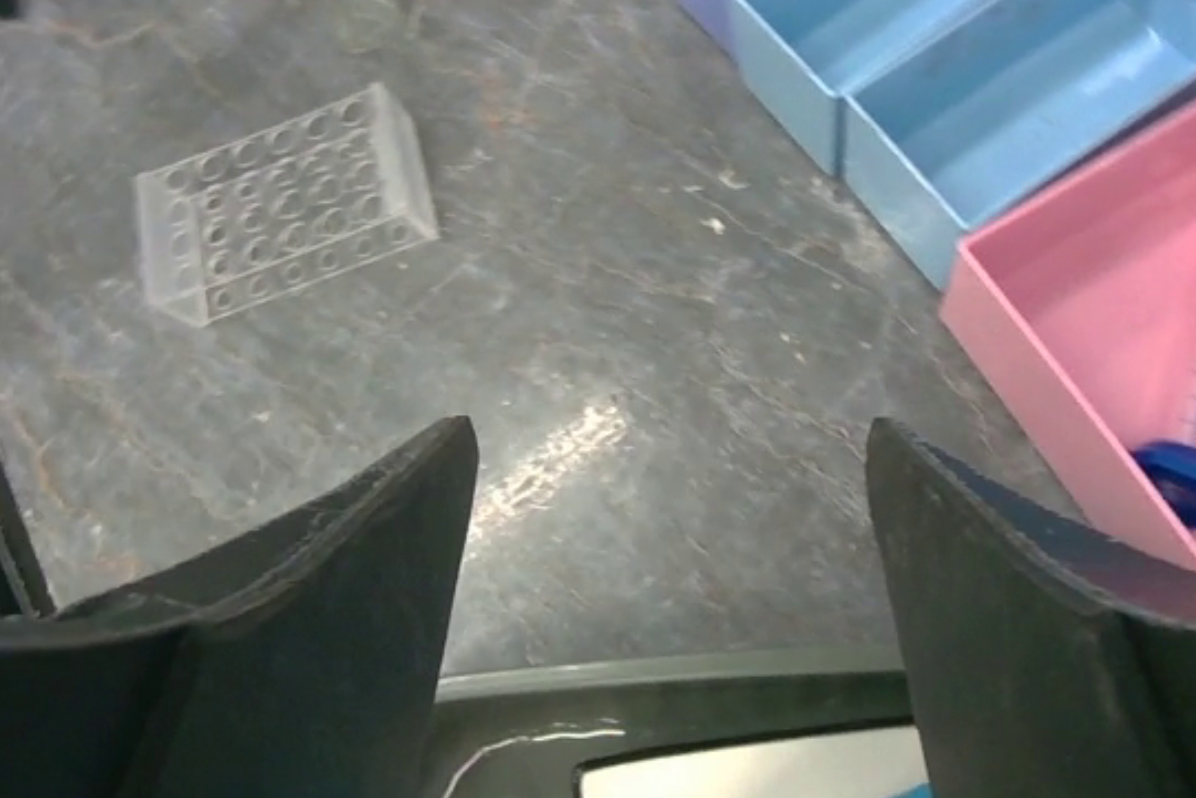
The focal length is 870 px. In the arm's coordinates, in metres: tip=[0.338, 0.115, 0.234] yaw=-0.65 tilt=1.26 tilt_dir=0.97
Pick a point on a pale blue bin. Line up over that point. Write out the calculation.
Pale blue bin: pixel (1026, 85)
Where the gripper would land: (750, 579)
Offset right in the image ~ 0.136 m
Offset up in the image ~ 0.215 m
Image right, in the arm's axes = (cos(yaw), sin(yaw)) = (cos(-0.65), sin(-0.65)) = (0.796, -0.605)
Image up, in the arm's axes = (-sin(yaw), cos(yaw)) = (0.605, 0.796)
Move = offset right * image right + offset up * image up = 0.136 * (0.796, -0.605) + 0.215 * (0.605, 0.796) = (0.238, 0.089) m
Target = tip + move = (0.338, 0.115) + (0.238, 0.089) = (0.576, 0.204) m
Length of the move = sqrt(0.238**2 + 0.089**2) = 0.254 m
Lined up before moving (within 0.02 m)? 0.254 >= 0.02, so no
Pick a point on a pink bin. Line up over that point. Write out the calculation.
Pink bin: pixel (1079, 299)
Where the gripper would land: (750, 579)
Offset right in the image ~ 0.143 m
Offset up in the image ~ 0.109 m
Image right, in the arm's axes = (cos(yaw), sin(yaw)) = (cos(-0.65), sin(-0.65)) = (0.796, -0.605)
Image up, in the arm's axes = (-sin(yaw), cos(yaw)) = (0.605, 0.796)
Move = offset right * image right + offset up * image up = 0.143 * (0.796, -0.605) + 0.109 * (0.605, 0.796) = (0.180, 0.000) m
Target = tip + move = (0.338, 0.115) + (0.180, 0.000) = (0.518, 0.115) m
Length of the move = sqrt(0.180**2 + 0.000**2) = 0.180 m
Lined up before moving (within 0.02 m)? 0.180 >= 0.02, so no
